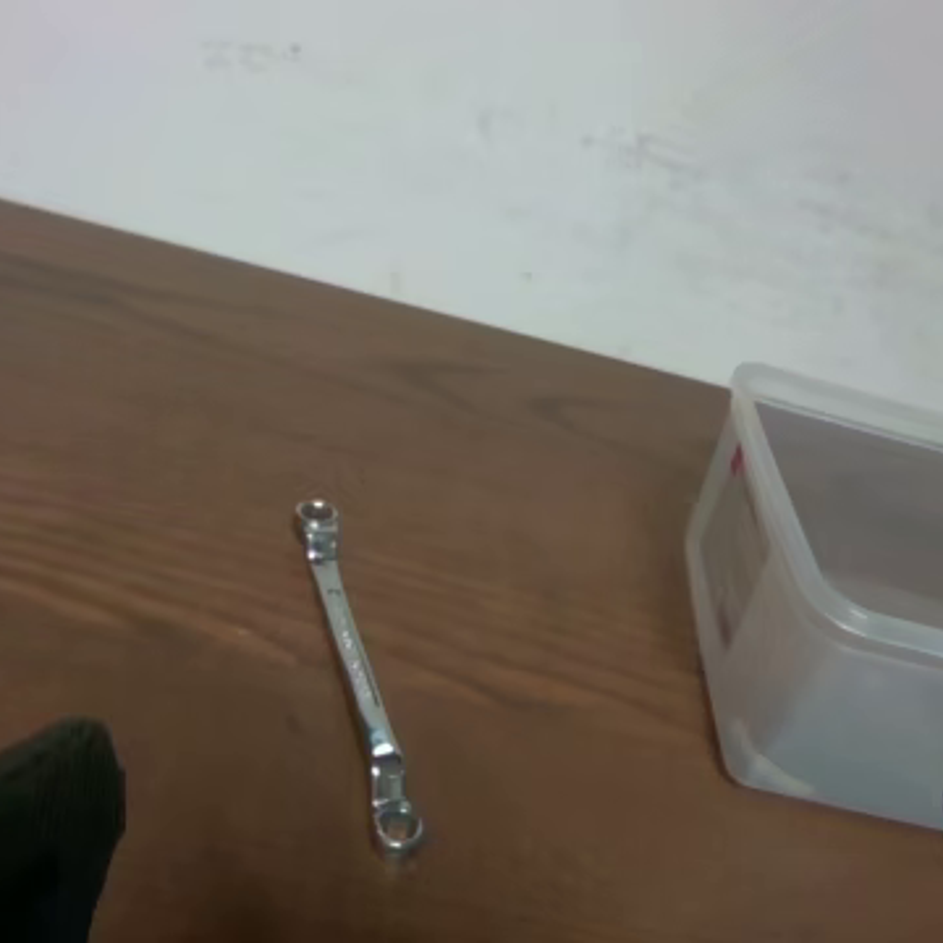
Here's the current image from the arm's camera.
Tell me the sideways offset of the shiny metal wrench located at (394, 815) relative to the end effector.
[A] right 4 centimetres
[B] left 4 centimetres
B
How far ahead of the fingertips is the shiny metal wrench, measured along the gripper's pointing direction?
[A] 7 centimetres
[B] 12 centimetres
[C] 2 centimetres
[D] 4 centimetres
B
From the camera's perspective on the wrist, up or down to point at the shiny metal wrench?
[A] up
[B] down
B
